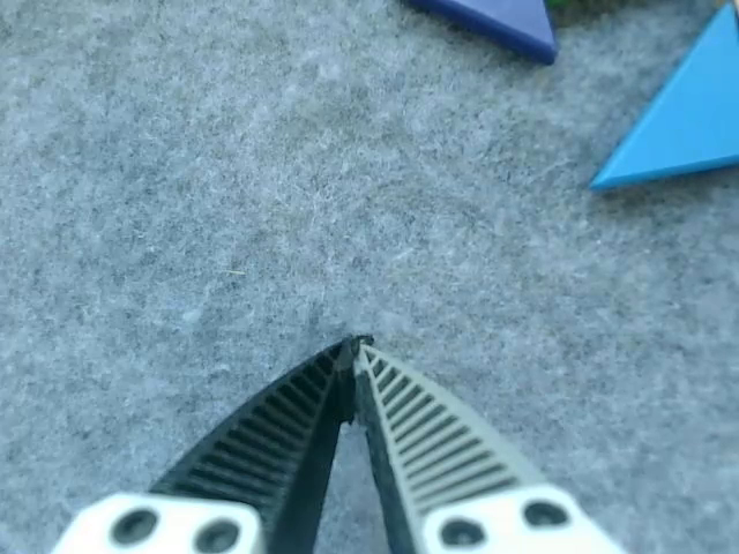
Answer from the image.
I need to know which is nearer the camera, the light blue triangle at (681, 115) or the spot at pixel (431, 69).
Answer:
light blue triangle at (681, 115)
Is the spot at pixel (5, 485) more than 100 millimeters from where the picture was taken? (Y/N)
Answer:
Y
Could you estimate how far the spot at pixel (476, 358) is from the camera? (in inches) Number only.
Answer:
5.1
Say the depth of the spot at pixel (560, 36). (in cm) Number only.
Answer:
13.1
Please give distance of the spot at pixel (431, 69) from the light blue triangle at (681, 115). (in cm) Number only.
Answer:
6.1
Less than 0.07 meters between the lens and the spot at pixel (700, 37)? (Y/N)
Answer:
N
